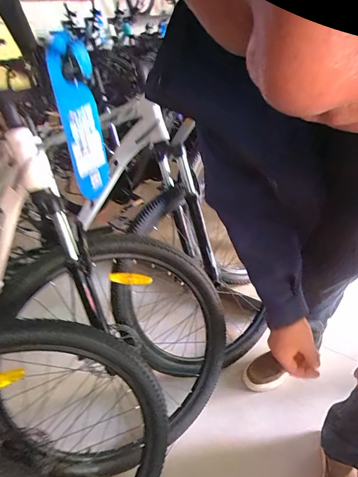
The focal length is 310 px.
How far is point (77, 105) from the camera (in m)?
0.561
